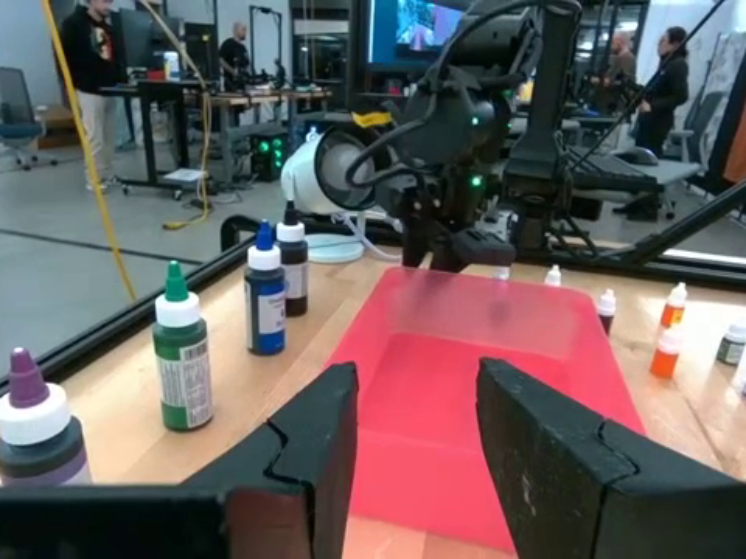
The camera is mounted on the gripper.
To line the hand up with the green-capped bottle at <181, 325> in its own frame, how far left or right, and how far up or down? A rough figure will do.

left by 13 cm, down by 8 cm

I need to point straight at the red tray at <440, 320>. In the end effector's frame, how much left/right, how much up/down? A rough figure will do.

right by 6 cm, down by 14 cm

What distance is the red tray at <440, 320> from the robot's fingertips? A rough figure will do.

about 37 cm

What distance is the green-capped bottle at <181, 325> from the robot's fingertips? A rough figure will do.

about 25 cm

